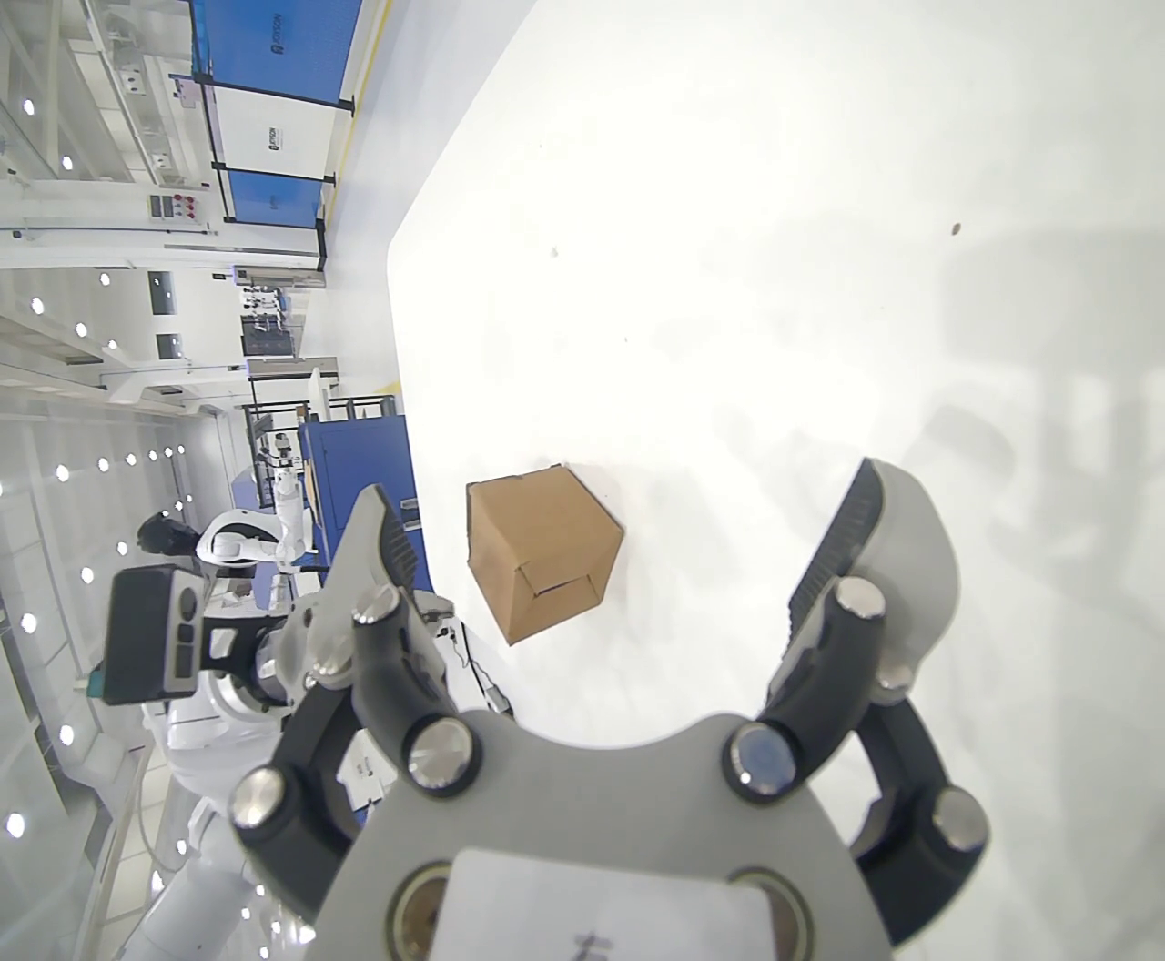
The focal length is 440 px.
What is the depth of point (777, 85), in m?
0.18
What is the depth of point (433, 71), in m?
2.21
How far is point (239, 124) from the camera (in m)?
3.42
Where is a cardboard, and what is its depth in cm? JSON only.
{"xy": [543, 545], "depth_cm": 27.8}
